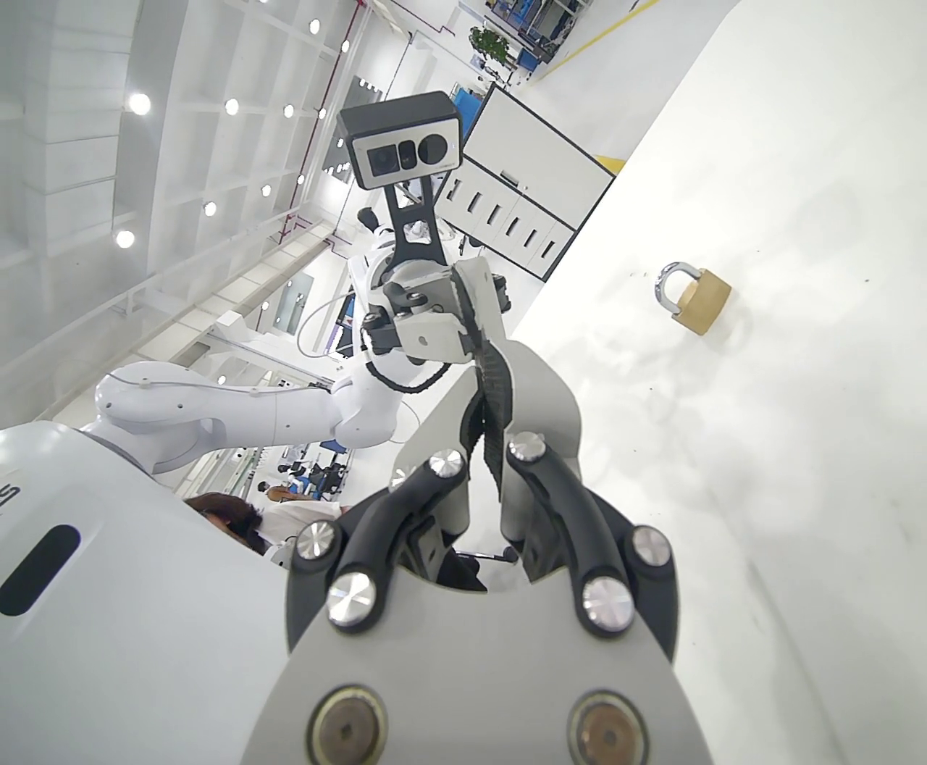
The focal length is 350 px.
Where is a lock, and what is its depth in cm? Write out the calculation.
Location: (702, 300)
Edge pixels: (673, 318), (706, 269)
Span in the image = sqrt((706 - 673)^2 + (318 - 269)^2) = 59 px
Physical span ≈ 4.4 cm
Distance from the camera = focal length * physical span / span in the image = 350 * 4.4 / 59 = 26.1 cm
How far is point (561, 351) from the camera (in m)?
0.466
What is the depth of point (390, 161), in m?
0.200
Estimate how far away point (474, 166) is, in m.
1.823
